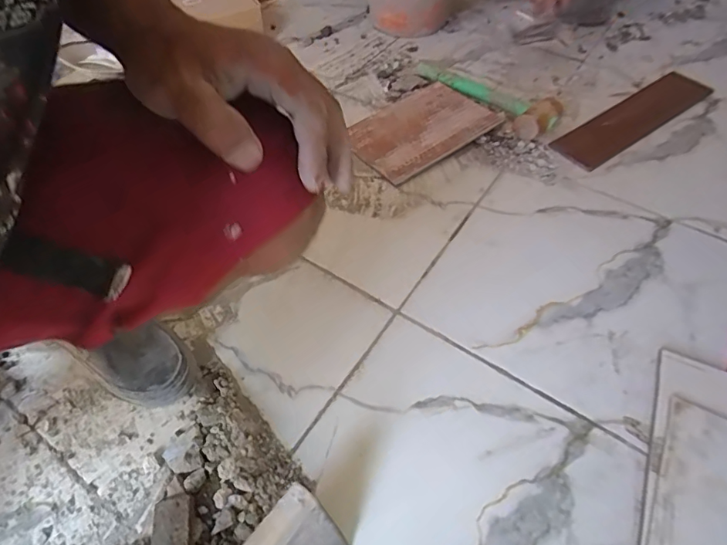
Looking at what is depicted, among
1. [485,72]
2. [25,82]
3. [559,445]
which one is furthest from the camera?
[485,72]

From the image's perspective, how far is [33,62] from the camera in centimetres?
22.7

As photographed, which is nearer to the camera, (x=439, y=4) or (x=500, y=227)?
(x=500, y=227)

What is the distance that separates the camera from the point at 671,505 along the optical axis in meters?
0.55

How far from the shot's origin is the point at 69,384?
0.62 meters

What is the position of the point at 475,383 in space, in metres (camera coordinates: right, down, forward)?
(0.140, 0.139, 0.647)

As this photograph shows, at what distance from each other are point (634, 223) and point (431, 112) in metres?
0.42

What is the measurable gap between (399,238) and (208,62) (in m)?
0.55

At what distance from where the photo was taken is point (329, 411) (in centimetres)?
62.0

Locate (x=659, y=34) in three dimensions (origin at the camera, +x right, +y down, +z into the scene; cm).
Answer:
(70.7, -57.6, 120.6)

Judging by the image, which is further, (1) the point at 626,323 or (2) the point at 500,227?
(2) the point at 500,227

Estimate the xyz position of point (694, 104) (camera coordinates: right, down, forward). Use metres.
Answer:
(0.641, -0.330, 0.991)

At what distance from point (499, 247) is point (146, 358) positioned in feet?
1.79

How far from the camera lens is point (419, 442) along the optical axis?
0.60 metres

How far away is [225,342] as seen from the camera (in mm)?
668

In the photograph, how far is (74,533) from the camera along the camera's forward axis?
52.4 centimetres

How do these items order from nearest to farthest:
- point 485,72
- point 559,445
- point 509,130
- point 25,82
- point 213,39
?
1. point 25,82
2. point 213,39
3. point 559,445
4. point 509,130
5. point 485,72

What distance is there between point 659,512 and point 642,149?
680 mm

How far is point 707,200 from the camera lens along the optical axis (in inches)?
33.82

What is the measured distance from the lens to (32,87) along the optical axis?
0.23 metres

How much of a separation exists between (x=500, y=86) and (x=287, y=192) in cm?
95.0

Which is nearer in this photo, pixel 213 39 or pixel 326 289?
pixel 213 39

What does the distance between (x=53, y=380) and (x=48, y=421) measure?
5.3cm
